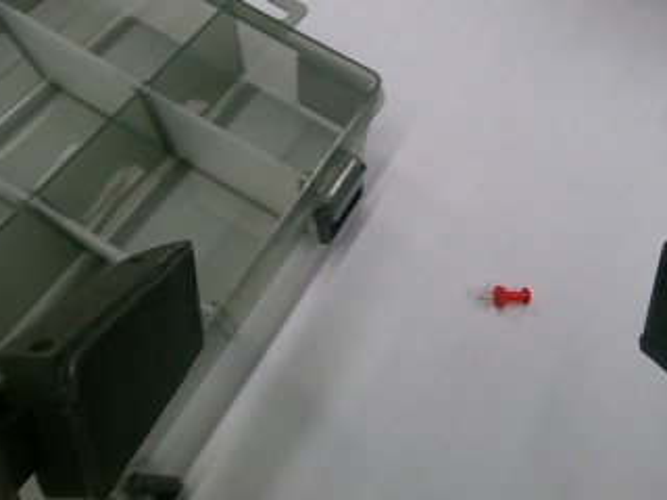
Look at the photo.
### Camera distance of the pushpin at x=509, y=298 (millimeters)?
172 millimeters.

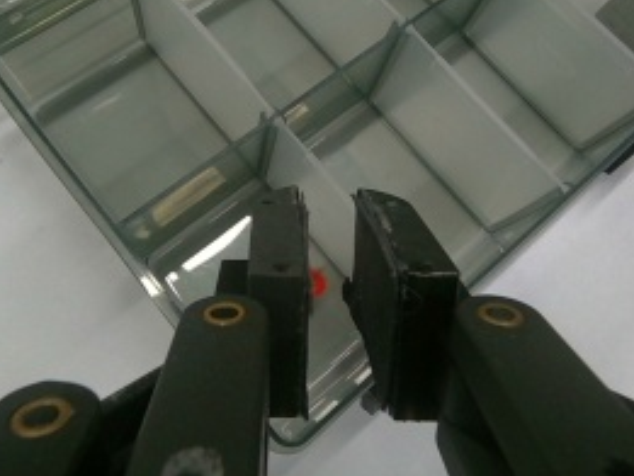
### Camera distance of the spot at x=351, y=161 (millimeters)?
179 millimeters.

